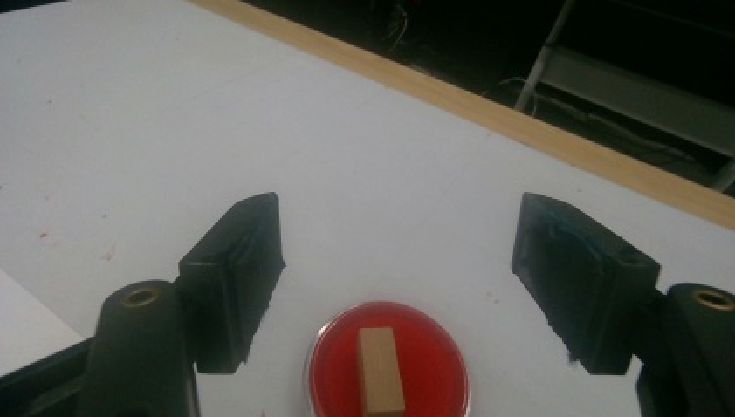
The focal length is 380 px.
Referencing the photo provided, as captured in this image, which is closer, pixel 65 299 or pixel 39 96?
pixel 65 299

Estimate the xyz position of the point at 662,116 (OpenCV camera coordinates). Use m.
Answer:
(1.056, -0.332, 1.346)

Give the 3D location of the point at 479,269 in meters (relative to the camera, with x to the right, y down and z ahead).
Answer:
(0.073, 0.040, 0.249)

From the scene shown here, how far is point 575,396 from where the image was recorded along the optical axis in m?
0.20

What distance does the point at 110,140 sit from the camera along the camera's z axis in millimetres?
289

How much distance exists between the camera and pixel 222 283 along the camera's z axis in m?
0.07

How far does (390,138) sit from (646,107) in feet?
4.77

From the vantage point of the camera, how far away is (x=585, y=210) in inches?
11.98

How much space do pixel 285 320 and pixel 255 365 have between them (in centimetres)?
2.8

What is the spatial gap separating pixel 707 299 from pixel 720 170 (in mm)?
1854

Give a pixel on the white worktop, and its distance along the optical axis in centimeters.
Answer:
[130, 112], 31.7 centimeters

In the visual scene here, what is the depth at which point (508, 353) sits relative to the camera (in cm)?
21.0

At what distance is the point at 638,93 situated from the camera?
1351mm

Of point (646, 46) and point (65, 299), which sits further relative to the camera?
point (646, 46)

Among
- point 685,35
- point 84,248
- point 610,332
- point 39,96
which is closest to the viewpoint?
point 610,332

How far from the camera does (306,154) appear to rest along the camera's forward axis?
1.010 feet

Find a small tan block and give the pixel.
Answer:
(379, 369)

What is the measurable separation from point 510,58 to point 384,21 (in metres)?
0.59

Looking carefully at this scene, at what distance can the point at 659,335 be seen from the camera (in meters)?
0.07
